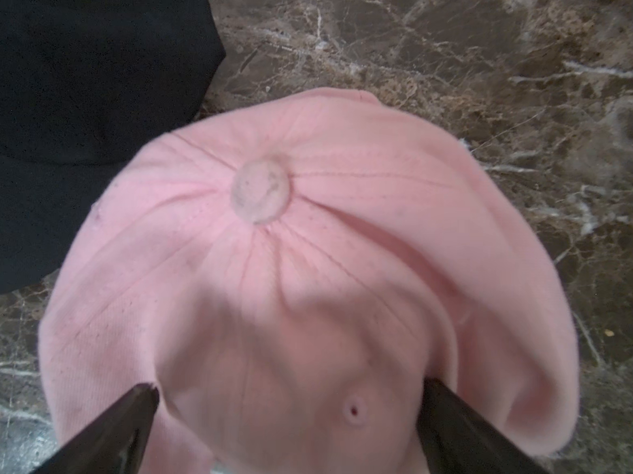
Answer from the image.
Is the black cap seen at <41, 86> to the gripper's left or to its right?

left

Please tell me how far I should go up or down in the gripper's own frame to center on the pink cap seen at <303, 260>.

4.7 centimeters up

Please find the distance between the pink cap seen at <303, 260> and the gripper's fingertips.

4.8 centimeters

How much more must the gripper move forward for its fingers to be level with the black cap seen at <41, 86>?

11.9 centimeters

